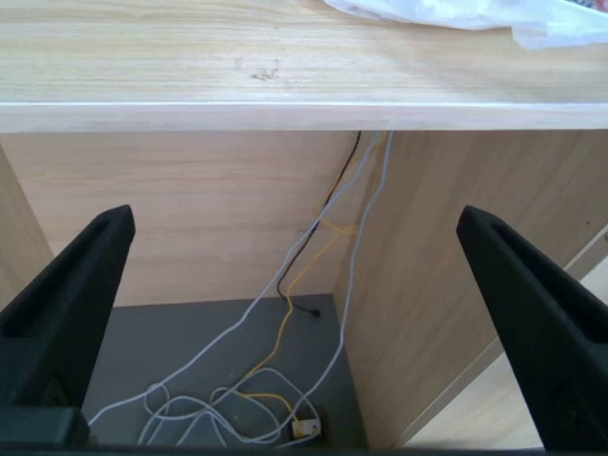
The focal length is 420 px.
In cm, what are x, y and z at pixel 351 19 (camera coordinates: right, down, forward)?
(3.5, -15.4, 31.9)

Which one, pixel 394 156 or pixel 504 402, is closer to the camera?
pixel 504 402

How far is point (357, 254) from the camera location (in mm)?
1049

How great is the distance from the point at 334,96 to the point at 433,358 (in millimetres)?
607

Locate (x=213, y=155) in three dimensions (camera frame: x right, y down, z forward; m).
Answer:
(-0.184, -0.145, 0.846)

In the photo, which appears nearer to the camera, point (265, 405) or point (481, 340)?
point (481, 340)

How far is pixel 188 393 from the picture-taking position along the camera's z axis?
3.406 ft

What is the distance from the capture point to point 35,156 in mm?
768

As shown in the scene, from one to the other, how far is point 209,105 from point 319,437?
99.3 cm

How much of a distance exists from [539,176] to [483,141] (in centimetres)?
11.4

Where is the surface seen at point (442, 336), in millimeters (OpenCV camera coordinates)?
(224, 177, 706)

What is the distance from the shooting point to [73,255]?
98 millimetres

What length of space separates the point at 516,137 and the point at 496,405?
1.482ft

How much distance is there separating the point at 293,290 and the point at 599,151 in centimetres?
89.2

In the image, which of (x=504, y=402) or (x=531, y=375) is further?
(x=504, y=402)

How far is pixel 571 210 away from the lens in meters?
0.459

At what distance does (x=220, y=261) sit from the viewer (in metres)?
1.085

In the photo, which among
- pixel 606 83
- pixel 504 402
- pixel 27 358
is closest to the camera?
pixel 27 358

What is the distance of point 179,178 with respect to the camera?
0.871 m

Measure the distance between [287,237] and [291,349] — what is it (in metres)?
0.319

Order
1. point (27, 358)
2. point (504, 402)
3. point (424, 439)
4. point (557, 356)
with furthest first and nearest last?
point (424, 439) → point (504, 402) → point (557, 356) → point (27, 358)

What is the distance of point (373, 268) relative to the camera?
3.164ft

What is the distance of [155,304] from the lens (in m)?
1.173
